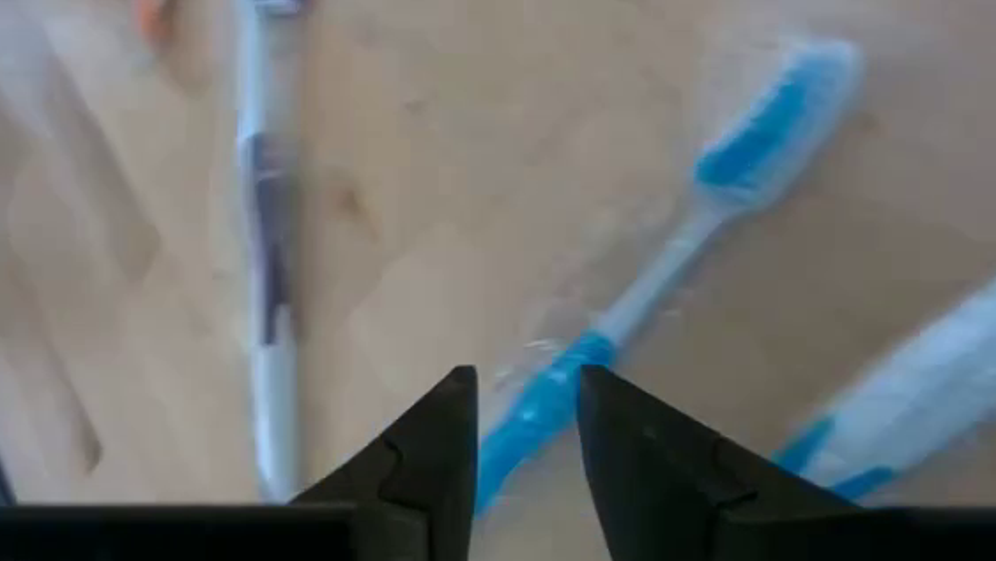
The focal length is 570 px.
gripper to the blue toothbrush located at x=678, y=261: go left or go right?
right
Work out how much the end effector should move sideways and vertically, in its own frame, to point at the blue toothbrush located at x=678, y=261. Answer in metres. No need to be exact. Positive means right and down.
0.03, -0.02
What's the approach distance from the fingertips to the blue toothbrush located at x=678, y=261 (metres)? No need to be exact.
0.01
